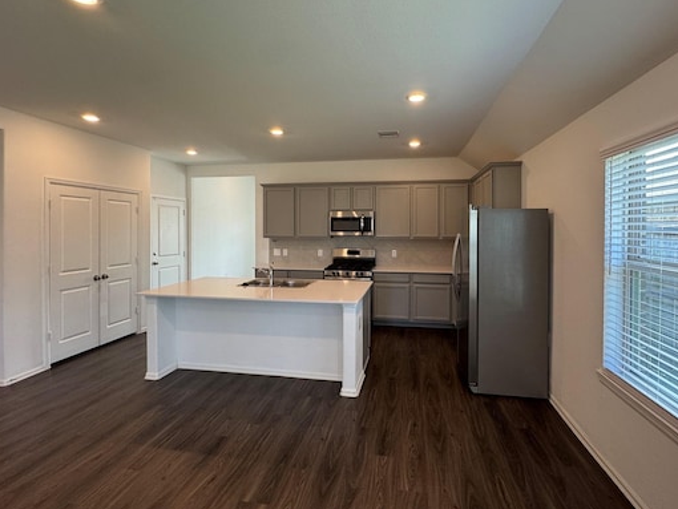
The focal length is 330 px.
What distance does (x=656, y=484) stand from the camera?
1725 millimetres

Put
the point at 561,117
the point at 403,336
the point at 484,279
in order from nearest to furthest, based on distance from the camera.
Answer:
1. the point at 561,117
2. the point at 484,279
3. the point at 403,336

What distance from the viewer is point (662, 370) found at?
171 cm

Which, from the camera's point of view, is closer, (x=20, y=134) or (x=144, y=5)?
(x=144, y=5)

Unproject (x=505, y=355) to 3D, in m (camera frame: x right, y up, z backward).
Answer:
(1.53, -0.91, -3.05)

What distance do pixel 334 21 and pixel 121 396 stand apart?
3.50m

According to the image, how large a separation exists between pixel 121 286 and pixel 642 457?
5.51 metres

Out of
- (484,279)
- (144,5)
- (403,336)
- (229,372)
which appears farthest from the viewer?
(403,336)

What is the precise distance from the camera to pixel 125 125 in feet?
12.4

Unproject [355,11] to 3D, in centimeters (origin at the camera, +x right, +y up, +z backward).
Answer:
(9, 126, -163)

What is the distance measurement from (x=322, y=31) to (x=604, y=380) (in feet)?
9.13

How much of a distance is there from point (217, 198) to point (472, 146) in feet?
16.8

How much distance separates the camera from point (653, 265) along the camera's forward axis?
1.76 metres

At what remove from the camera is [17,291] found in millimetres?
3571

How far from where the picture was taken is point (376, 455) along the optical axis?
236 cm

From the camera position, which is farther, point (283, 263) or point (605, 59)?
point (283, 263)

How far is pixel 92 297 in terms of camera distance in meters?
4.36

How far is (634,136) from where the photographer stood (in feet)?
5.80

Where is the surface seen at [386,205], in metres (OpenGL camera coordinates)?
(0.77, 0.80, -5.27)

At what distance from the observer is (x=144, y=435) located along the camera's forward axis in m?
2.64

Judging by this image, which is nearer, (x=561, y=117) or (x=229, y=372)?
(x=561, y=117)

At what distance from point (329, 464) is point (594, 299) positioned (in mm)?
2108

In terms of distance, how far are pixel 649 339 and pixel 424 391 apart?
186 centimetres
